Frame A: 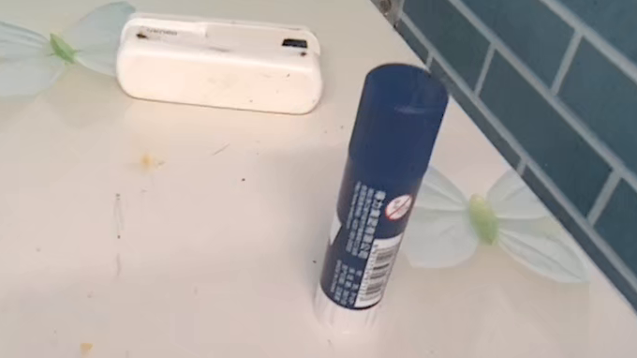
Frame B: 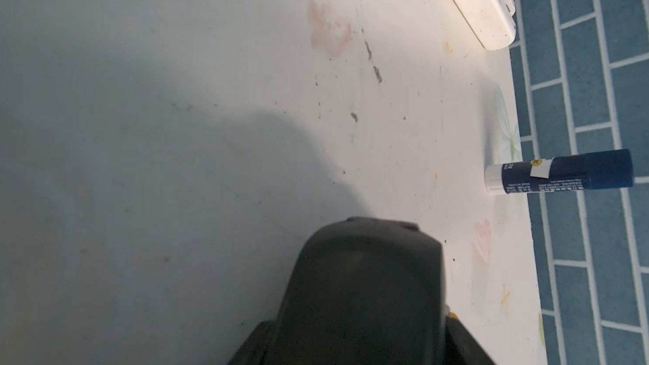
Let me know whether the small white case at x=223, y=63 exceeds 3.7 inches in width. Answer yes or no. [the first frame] no
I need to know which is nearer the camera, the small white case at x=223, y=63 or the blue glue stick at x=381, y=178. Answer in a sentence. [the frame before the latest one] The blue glue stick is closest.
